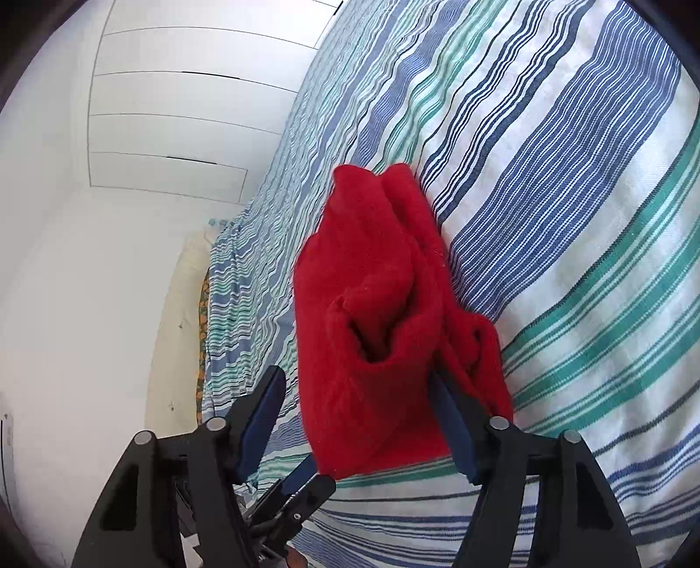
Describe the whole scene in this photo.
A gripper with two dark fingers reaches towards a folded red cloth lying on a bed. The bed is spread with a striped fabric in blue, green and white. Behind it are a white wall and white panelled furniture, with a cream cushion-like item at the edge of the bed.
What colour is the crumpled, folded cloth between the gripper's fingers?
Red
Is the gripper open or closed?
Open
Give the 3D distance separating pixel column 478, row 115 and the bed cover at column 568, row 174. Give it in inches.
2.9
